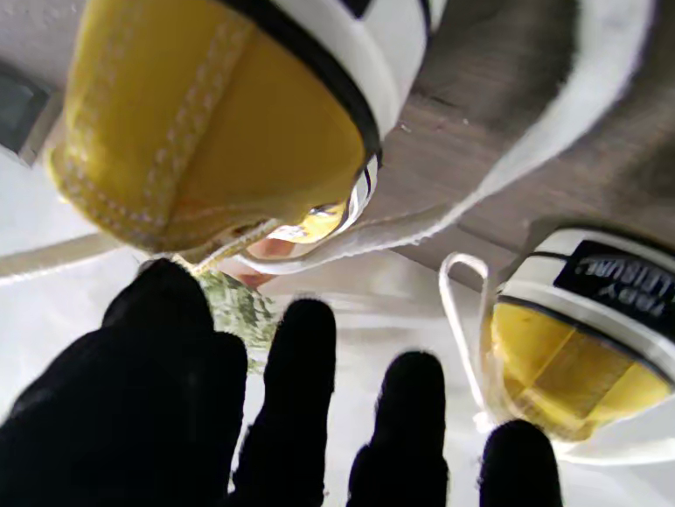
Prompt: point <601, 235> or point <22, 156> nearer to camera
Reply in plain English.
Response: Point <601, 235>.

Prompt: point <19, 88> or point <435, 307> nearer to camera
Reply in plain English.
Response: Point <435, 307>.

Prompt: point <639, 491> or point <647, 191> nearer to camera
Reply in plain English.
Response: Point <647, 191>.

Prompt: What's the distance from my viewpoint to point <641, 213>? (in inches) A rough figure will do. Reply in plain English.
Response: Roughly 5 inches.

Prompt: Based on this photo, what's the distance between point <19, 88> and point <639, 491>? (in inches) A rough figure will do. Reply in plain English.
Response: That's roughly 33 inches.

Prompt: What is the true 3D distance from point <22, 156> to point <647, 191>? (in inches) A rough figure will do. Reply in plain English.
Response: Straight line: 28 inches.

Prompt: Let me check the distance from point <601, 235> to point <435, 307>. (in inches) A rough figure will do. Reply in plain English.
Response: Roughly 13 inches in a straight line.

